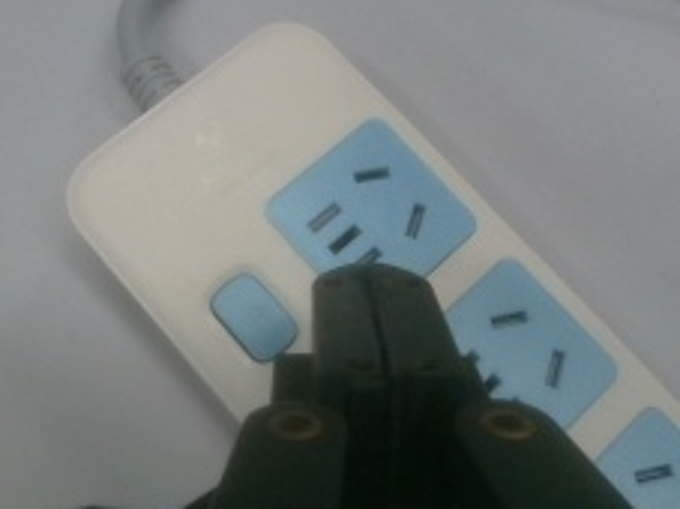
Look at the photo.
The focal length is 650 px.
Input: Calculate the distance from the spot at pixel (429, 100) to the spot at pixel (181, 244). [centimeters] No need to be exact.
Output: 9 centimeters.
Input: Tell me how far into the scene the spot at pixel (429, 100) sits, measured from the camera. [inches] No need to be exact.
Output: 7 inches.
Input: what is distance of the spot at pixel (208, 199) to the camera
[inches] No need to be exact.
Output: 5 inches.
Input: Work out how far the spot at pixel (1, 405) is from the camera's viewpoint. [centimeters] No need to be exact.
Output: 15 centimeters.
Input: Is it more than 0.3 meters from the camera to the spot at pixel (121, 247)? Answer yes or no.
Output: No.
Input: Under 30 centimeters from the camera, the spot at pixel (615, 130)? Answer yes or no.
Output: Yes.
